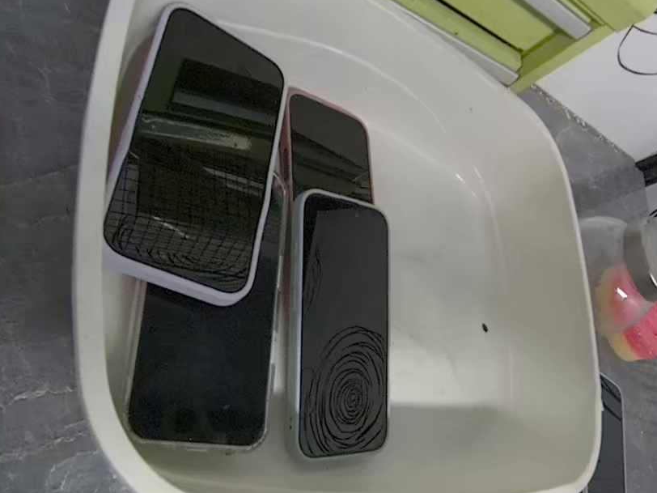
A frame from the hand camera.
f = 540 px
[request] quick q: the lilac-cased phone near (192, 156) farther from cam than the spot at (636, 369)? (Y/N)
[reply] N.
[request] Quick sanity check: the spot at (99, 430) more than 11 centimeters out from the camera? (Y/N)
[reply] Y.
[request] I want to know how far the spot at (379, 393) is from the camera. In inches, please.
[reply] ~13.4 inches.
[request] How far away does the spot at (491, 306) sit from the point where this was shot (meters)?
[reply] ~0.440 meters.
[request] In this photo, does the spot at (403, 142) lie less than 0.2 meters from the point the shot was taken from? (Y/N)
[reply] N.
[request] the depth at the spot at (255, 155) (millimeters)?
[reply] ~310 millimeters.
